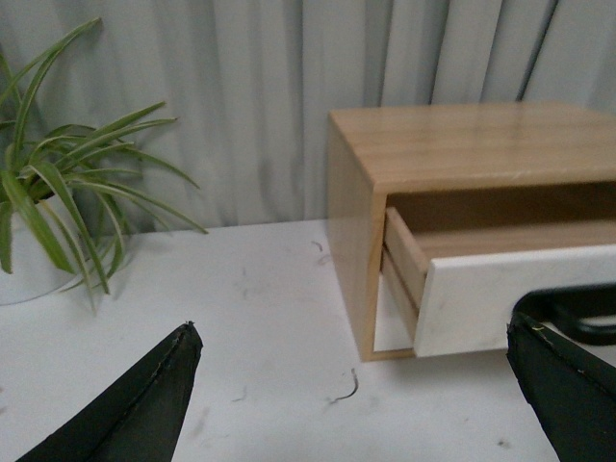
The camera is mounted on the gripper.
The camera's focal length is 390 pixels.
Approach-axis distance from fingertips to the drawer @ column 472, row 299, please. (in m) Just the number.
0.109
left or right for the drawer @ column 472, row 299
right
